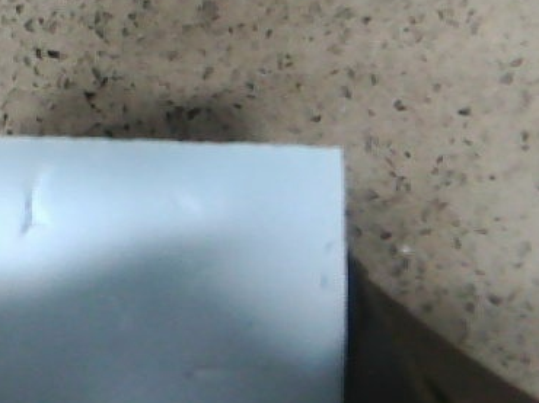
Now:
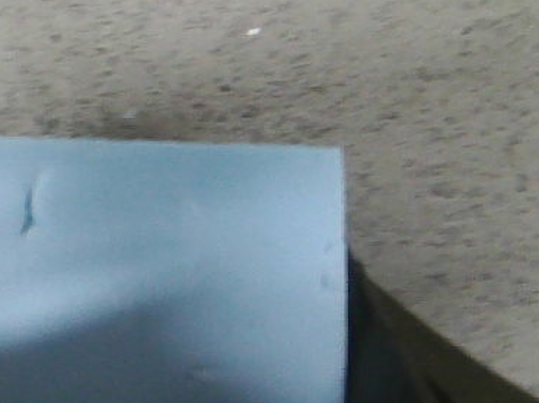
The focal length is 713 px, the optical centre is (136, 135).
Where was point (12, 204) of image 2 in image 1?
moved
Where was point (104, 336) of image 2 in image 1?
moved
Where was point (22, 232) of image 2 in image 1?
moved
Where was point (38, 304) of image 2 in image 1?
moved
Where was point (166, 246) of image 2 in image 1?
moved
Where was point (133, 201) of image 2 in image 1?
moved
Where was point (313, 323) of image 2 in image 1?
moved
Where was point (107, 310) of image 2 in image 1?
moved
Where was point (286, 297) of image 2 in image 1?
moved
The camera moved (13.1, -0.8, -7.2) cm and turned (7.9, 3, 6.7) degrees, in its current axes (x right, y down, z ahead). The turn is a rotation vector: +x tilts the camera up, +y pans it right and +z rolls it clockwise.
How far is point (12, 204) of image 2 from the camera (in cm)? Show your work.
Match in image 1: it moved, so can't triangulate
Depth by eye ≈ 9.4 cm
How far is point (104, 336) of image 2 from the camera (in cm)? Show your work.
Match in image 1: it moved, so can't triangulate
Depth by eye ≈ 9.2 cm
